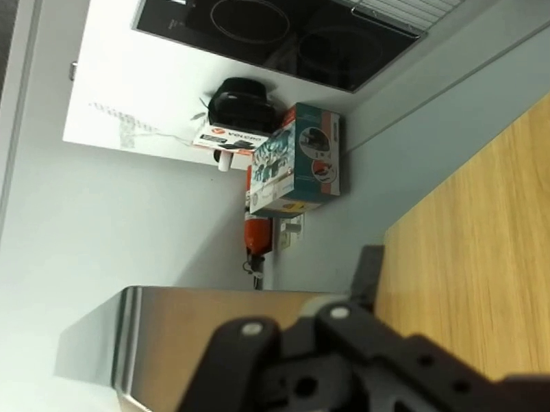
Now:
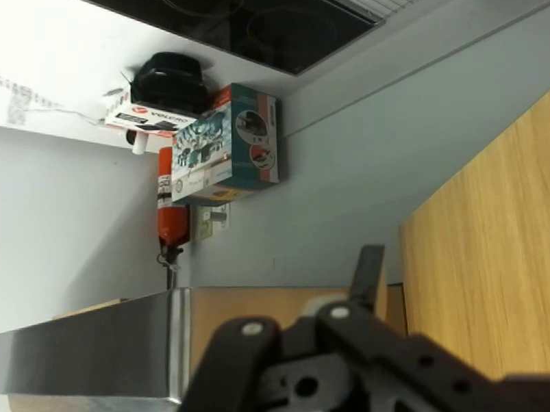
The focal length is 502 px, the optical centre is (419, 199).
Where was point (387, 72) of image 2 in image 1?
[433, 83]
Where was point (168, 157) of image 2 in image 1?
[250, 173]
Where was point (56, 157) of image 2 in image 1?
[162, 175]
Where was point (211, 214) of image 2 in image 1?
[286, 225]
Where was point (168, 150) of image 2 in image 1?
[250, 166]
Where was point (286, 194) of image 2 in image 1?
[349, 206]
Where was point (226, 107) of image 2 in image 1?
[291, 125]
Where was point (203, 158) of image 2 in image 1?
[273, 173]
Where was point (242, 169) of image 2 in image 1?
[304, 182]
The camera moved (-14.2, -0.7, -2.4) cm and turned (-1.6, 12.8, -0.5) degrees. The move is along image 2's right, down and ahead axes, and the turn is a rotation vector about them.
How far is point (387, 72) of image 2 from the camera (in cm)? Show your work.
Match in image 1: (433, 83)
Lens distortion: small
Corrected for the turn = (433, 83) rotated by (1.6, -12.8, 0.5) degrees = (320, 65)
Disparity in x = 320 − 387 = -67 px
Pixels from centre = 320 − 419 = -99 px
Depth = (focal length × move right − pixels from centre × move ahead) ÷ disparity = (502 × (-14.2) − (-99) × (-2.4)) ÷ (-67) = (-7128.4 − 237.6) ÷ (-67) = -7366 ÷ (-67) = 109.9 cm
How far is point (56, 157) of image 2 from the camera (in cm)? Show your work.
Match in image 1: (162, 175)
Lens distortion: small
Corrected for the turn = (162, 175) rotated by (1.6, -12.8, 0.5) degrees = (-1, 153)
Disparity in x = -1 − 56 = -57 px
Pixels from centre = -1 − 419 = -420 px
Depth = (focal length × move right − pixels from centre × move ahead) ÷ disparity = (502 × (-14.2) − (-420) × (-2.4)) ÷ (-57) = (-7128.4 − 1008) ÷ (-57) = -8136.4 ÷ (-57) = 142.7 cm
